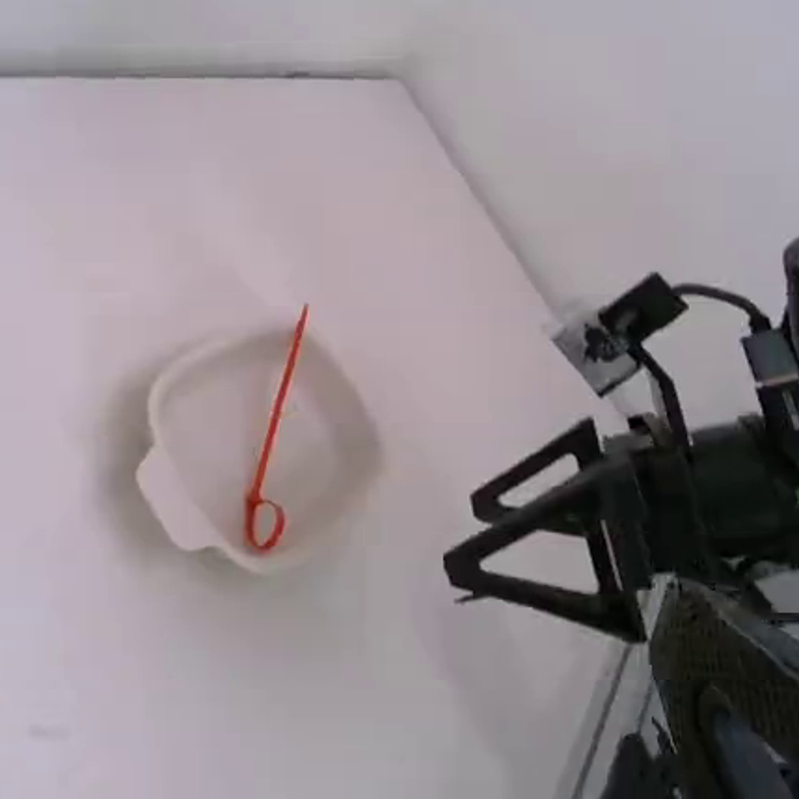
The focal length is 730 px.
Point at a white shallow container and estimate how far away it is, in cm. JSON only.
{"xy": [213, 397], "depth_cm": 50.6}
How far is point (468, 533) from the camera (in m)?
0.63
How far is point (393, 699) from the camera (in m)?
0.49
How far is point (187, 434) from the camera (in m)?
0.48
